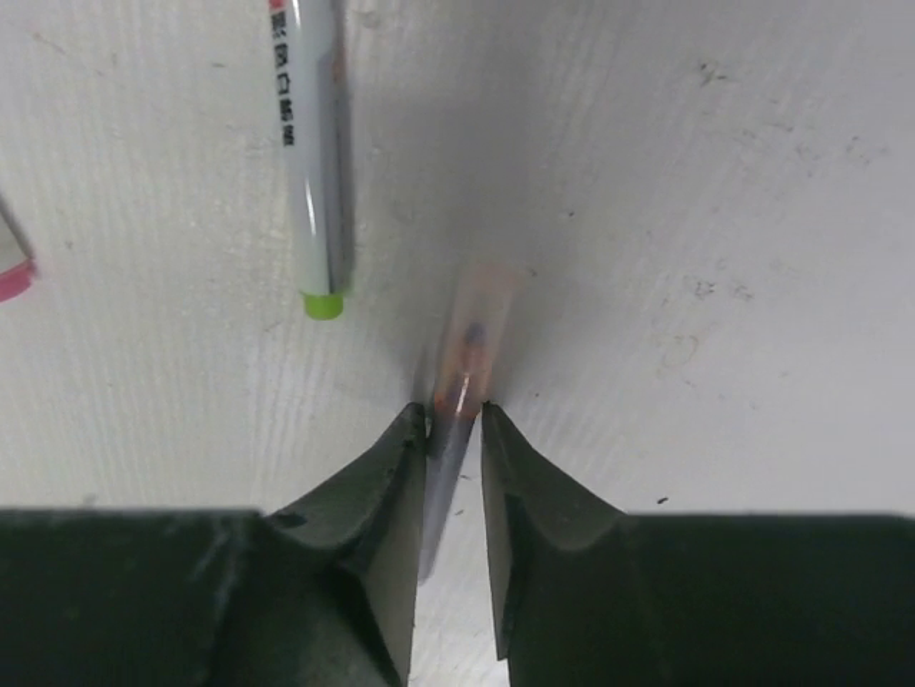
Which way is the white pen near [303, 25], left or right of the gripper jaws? left
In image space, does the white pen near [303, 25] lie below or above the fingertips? above
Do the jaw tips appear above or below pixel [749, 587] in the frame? above
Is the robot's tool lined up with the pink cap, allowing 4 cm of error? nope
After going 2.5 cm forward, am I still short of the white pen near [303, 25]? nope
